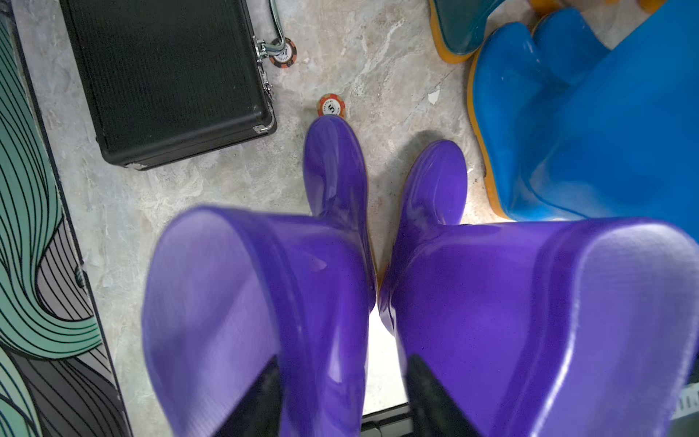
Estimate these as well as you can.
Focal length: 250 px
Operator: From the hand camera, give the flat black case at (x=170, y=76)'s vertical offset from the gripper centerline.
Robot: up: 103 mm
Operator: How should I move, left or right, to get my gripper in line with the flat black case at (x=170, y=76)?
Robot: left
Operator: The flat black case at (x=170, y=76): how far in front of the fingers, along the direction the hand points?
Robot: 274 mm
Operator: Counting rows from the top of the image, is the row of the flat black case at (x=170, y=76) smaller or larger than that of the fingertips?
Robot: smaller
